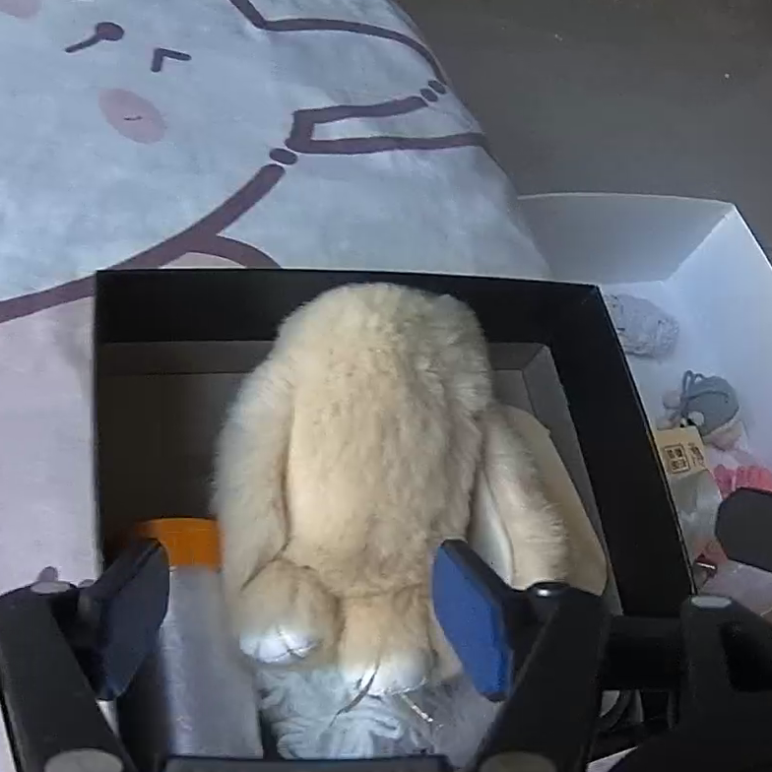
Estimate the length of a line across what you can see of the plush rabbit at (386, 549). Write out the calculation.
Real span ≈ 13.0 cm
Edge pixels: (287, 319), (443, 679)
Span in the image = √((443 − 287)² + (679 − 319)²) = 392 px
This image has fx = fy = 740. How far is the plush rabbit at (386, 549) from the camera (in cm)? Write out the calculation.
Depth = focal length × real span / span in the image = 740 × 13.0 / 392 = 24.5 cm
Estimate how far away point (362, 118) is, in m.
0.403
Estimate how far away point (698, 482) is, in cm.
31.7
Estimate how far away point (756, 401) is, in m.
0.556
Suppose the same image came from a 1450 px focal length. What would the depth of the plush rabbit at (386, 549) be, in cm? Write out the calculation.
Depth = focal length × real span / span in the image = 1450 × 13.0 / 392 = 48.1 cm
